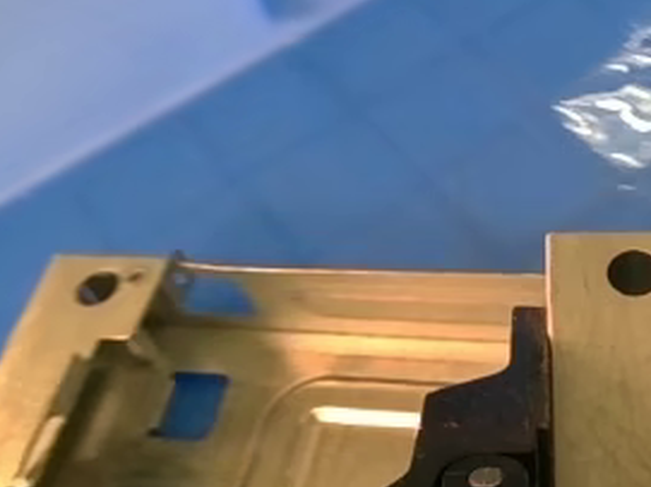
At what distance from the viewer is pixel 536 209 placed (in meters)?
0.209

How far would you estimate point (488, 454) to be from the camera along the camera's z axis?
122 millimetres

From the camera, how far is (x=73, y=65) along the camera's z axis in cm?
24.4

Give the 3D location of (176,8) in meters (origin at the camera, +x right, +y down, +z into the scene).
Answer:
(-0.031, -0.051, 0.246)

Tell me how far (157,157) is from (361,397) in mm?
90

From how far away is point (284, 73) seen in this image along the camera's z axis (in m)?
0.257

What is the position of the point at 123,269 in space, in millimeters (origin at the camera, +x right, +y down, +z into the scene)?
(-34, 5, 196)

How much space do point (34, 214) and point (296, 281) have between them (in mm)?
83

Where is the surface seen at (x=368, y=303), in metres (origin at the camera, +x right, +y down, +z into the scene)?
(0.008, 0.011, 0.190)

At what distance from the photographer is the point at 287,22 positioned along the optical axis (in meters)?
0.260

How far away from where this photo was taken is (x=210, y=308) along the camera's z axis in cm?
20.1

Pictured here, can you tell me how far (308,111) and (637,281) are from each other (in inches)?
4.36

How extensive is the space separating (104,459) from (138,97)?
98mm

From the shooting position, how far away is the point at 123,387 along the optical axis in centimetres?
19.2

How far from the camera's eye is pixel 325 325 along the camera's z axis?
0.641ft

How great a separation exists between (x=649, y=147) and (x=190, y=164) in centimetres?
10.2

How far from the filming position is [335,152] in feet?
0.774

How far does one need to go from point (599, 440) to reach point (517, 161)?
0.093 metres
